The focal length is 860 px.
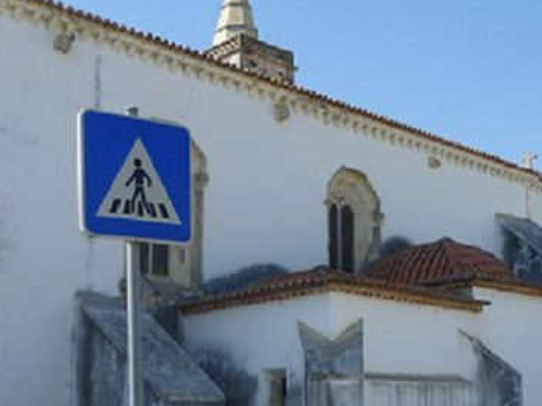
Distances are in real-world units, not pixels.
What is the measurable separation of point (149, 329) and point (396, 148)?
27.3ft

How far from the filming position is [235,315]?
496 inches

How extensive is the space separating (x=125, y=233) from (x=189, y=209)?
16.6 inches

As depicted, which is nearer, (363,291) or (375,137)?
(363,291)

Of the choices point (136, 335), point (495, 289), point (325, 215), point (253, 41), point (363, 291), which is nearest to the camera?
point (136, 335)

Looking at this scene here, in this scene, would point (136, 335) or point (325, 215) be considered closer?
point (136, 335)

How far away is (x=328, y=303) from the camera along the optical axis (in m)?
11.3

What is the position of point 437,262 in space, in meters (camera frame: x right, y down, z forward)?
(2.94, 1.05, 15.12)

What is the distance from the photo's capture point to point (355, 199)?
17929 mm

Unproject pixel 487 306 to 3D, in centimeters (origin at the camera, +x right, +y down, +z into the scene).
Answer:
(355, 169, 1395)

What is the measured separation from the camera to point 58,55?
1307 cm

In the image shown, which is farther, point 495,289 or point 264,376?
point 495,289

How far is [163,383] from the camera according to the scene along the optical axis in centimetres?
1073

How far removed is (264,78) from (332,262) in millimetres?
3852

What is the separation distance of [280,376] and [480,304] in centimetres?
375

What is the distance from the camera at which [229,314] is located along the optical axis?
41.7ft

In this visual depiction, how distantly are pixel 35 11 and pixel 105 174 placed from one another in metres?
9.98

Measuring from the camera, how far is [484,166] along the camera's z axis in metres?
21.3

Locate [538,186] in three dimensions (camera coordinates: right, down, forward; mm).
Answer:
(7268, -450, 23345)

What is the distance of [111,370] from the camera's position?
11627mm

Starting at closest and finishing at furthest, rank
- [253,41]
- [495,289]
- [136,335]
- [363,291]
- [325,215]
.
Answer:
[136,335] → [363,291] → [495,289] → [325,215] → [253,41]

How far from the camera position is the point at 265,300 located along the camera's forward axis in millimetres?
12134

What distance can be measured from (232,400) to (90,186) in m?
9.21
